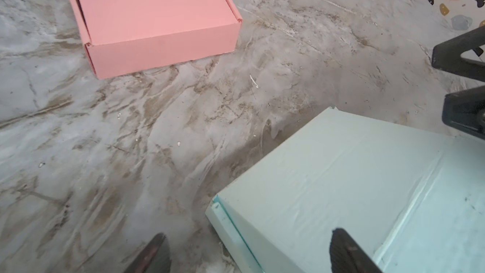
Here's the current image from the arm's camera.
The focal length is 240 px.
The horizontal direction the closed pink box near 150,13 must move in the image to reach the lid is right.
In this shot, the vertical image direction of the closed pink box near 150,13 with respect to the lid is up.
